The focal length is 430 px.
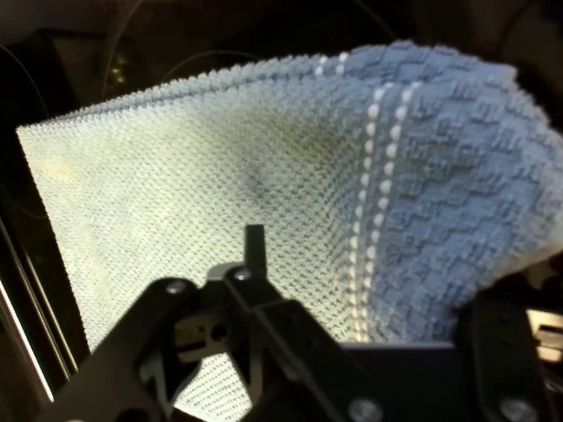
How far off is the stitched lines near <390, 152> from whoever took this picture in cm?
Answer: 13.4 centimetres
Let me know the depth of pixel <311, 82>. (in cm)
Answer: 15.4 centimetres
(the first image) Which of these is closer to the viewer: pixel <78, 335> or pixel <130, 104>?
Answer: pixel <130, 104>
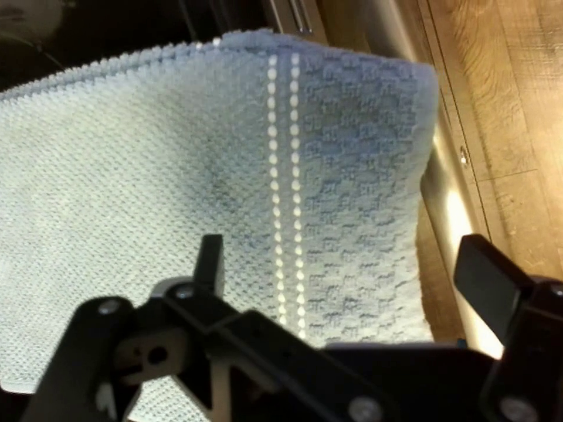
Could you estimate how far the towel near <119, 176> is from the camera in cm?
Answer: 21.9 centimetres
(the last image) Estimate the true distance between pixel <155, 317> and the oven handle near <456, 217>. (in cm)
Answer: 18.2 centimetres
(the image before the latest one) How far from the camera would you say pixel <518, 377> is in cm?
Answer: 8.0 centimetres
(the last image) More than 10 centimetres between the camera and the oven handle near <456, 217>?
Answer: yes
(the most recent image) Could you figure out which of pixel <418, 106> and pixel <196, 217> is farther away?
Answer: pixel <196, 217>
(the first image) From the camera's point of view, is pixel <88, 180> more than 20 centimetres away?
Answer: yes
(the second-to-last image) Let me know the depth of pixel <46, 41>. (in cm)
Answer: 28.7 centimetres
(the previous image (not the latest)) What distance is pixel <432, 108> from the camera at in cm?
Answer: 12.3 centimetres
